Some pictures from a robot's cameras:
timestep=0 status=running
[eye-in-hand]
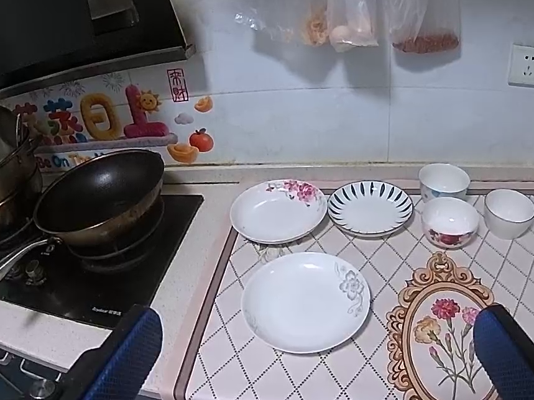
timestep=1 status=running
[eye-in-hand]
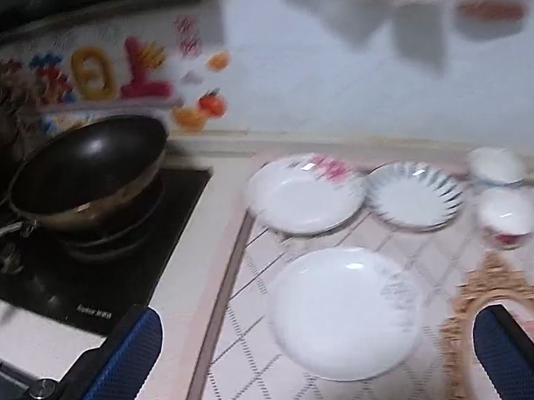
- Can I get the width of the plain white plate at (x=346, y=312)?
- About 20.9 centimetres
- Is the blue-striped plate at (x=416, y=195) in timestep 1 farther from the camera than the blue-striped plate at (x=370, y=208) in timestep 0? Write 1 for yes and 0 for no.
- 0
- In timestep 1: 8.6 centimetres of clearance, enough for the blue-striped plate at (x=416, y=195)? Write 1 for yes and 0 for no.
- 0
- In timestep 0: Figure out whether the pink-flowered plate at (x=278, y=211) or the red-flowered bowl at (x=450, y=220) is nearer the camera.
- The red-flowered bowl
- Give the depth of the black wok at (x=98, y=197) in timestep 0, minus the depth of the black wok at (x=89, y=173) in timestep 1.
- 13.6 centimetres
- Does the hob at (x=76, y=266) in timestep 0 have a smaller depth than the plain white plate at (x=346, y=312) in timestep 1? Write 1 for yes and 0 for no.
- 0
